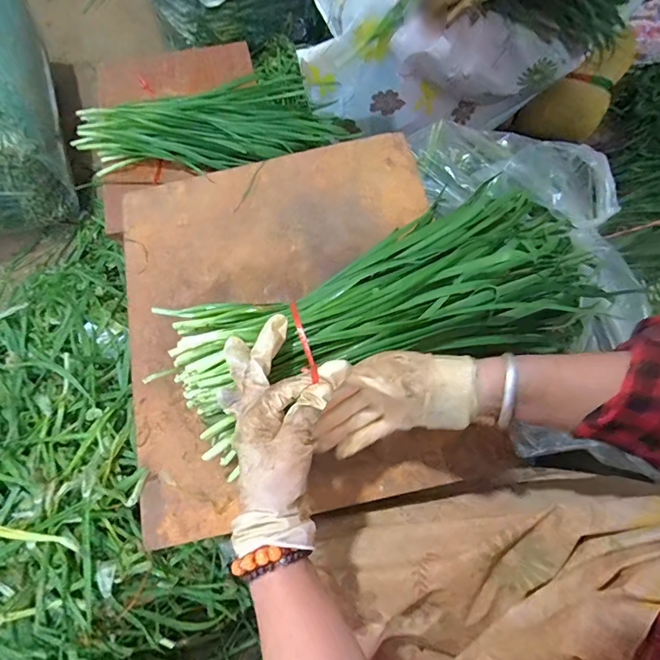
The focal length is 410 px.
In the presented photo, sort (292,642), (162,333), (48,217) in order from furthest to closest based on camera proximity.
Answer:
(48,217)
(162,333)
(292,642)

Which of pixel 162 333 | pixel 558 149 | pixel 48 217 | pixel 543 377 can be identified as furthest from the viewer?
pixel 48 217

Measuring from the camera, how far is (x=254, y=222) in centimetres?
52.3

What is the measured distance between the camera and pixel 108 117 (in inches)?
27.75

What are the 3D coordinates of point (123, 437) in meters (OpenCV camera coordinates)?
(-0.260, 0.136, 0.517)

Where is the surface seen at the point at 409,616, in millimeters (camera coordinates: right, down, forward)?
(73, 262, 375)

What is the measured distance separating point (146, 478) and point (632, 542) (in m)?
0.438

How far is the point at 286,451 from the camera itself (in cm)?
29.3

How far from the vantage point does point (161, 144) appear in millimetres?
692

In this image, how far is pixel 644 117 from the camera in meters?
1.111

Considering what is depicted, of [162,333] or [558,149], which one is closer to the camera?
[162,333]

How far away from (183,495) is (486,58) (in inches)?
34.07

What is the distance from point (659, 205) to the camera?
3.060 feet

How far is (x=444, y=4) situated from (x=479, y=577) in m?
0.817

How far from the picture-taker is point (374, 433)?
36.4cm

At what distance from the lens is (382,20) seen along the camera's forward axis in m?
0.685

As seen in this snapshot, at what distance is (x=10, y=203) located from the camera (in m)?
0.937

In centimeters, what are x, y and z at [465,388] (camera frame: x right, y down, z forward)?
(9.9, 4.3, 30.0)

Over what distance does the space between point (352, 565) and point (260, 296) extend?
11.74 inches

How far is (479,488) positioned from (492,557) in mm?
93

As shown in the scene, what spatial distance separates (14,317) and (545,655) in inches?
33.04

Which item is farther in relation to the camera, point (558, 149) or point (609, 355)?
point (558, 149)
